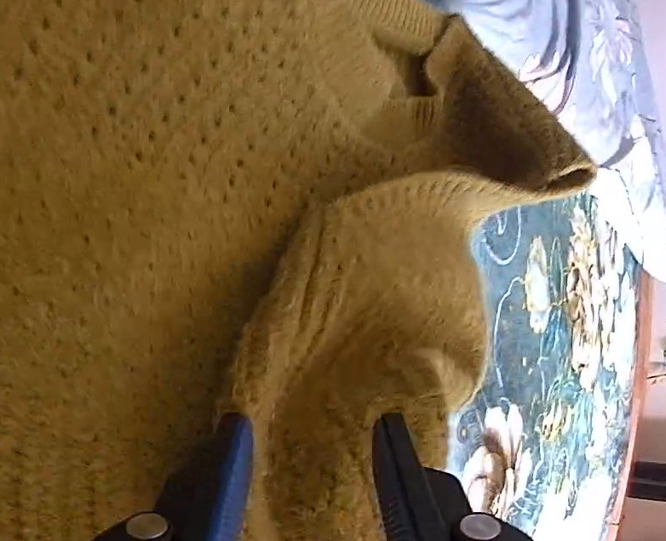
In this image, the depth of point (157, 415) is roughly 0.166 meters.
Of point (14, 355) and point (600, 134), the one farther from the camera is point (600, 134).
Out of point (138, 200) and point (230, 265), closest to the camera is point (138, 200).
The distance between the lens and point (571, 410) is 0.567 meters.
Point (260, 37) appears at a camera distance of 0.188 meters.
